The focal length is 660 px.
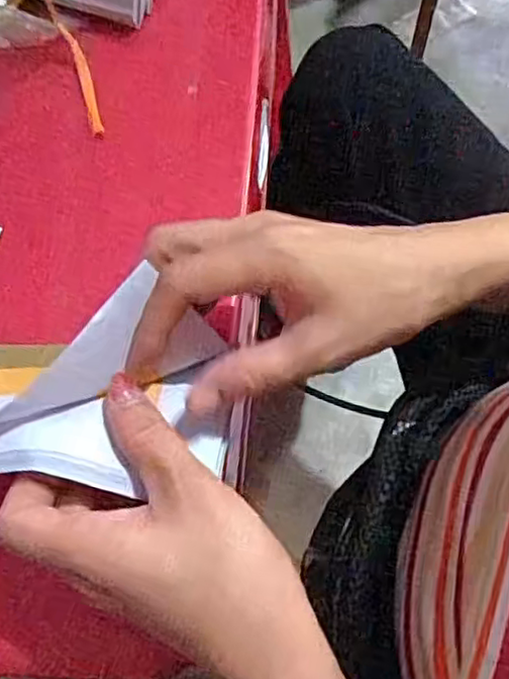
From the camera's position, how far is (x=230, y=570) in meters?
0.24

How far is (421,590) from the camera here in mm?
306

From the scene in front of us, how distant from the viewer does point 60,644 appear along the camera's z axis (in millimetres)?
297

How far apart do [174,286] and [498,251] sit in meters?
0.14

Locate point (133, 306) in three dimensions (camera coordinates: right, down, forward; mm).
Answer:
(-51, -14, 274)

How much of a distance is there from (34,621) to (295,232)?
210mm

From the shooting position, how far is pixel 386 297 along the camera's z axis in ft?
0.89

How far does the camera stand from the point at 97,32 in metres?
0.44

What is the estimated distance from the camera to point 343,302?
0.875ft

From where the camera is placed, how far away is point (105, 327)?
10.68 inches

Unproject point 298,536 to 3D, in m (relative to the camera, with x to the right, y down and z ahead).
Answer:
(0.052, 0.231, 0.787)

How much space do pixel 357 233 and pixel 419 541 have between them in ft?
0.51

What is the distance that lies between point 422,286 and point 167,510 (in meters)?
0.14

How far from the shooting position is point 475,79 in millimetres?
1047

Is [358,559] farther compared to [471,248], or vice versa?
[358,559]

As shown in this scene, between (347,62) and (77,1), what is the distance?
0.632ft

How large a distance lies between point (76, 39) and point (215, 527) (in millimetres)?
339

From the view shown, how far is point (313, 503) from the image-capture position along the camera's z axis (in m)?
0.80

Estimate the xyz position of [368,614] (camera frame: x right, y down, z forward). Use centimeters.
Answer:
(5.8, 13.9, 34.0)
